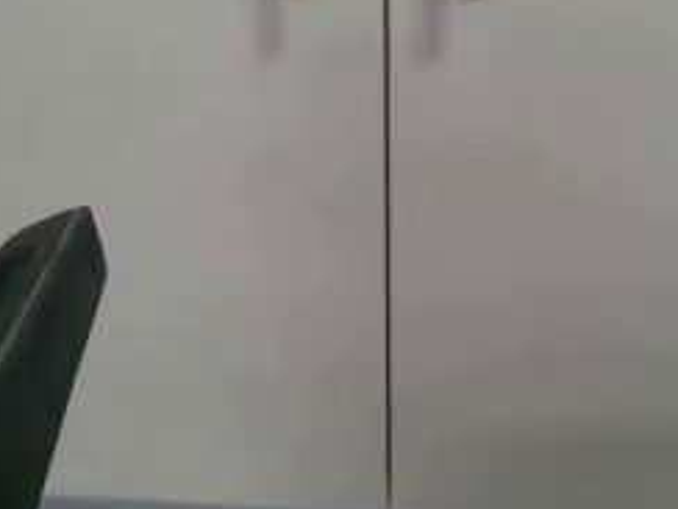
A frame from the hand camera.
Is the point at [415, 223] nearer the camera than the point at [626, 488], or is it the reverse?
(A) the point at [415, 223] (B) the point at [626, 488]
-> A
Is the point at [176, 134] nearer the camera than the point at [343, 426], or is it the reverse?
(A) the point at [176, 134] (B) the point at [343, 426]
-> A
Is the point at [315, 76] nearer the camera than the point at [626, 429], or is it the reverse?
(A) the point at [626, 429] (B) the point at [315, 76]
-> B
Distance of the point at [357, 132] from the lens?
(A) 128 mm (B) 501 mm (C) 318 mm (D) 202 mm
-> B
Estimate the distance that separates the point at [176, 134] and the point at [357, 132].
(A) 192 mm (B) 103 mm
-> B
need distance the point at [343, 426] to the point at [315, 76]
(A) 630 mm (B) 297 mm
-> B
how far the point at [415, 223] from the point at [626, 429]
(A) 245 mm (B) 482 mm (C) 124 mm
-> A
